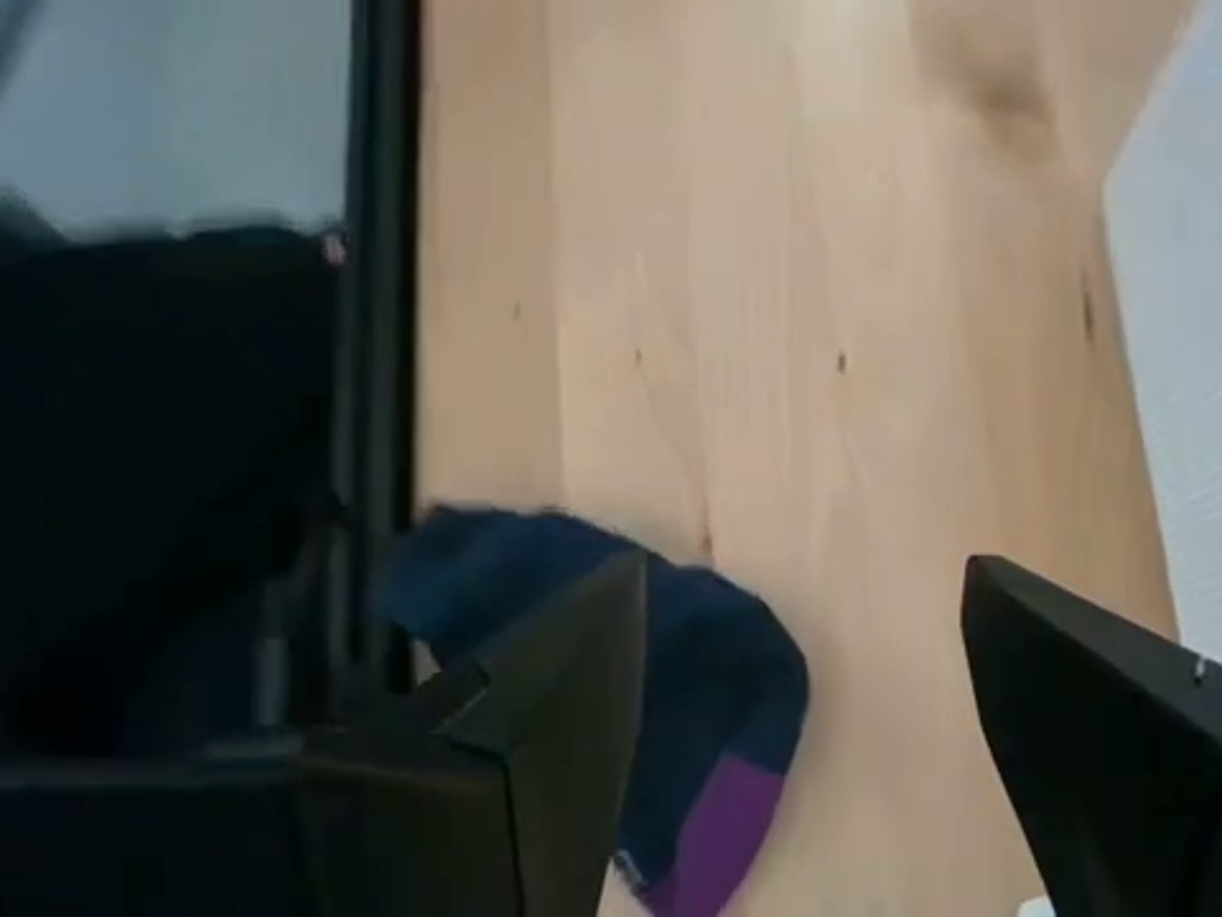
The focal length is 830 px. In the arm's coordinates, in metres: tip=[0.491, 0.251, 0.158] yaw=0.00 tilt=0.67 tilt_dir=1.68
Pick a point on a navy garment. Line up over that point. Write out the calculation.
Navy garment: pixel (484, 561)
Where the gripper would land: (807, 663)
Error right in the image ≈ -0.090 m
Error up in the image ≈ 0.026 m
Image right, in the arm's axes = (cos(yaw), sin(yaw)) = (cos(0.00), sin(0.00)) = (1.000, 0.000)
Image up, in the arm's axes = (-sin(yaw), cos(yaw)) = (0.000, 1.000)
Move = error right × image right + error up × image up = -0.090 × (1.000, 0.000) + 0.026 × (0.000, 1.000) = (-0.090, 0.026) m
New position = tip + move = (0.491, 0.251) + (-0.090, 0.026) = (0.401, 0.277) m
Distance to move = √((-0.090)² + 0.026²) = 0.094 m
Lined up already (within 0.02 m)? 0.094 ≥ 0.02, so no
